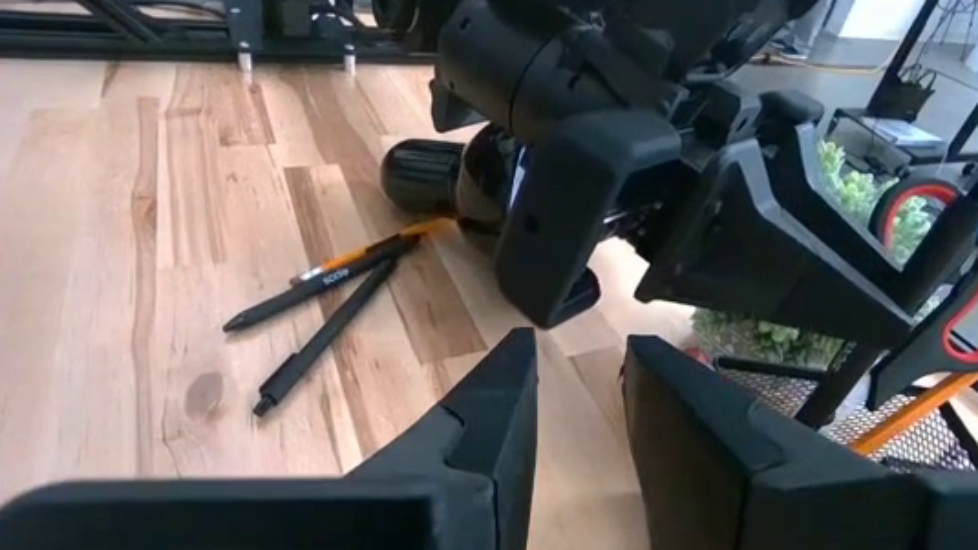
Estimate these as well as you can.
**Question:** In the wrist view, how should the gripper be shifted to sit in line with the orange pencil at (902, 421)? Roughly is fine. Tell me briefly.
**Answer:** Just 0.14 meters to the right and 0.09 meters down.

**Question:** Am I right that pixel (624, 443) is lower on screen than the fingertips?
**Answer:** Yes.

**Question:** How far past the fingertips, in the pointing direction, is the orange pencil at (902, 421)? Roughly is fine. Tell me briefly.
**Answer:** 0.10 meters in the pointing direction.

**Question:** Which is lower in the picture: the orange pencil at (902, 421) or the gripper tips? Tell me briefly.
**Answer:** The orange pencil at (902, 421) is lower in the picture.

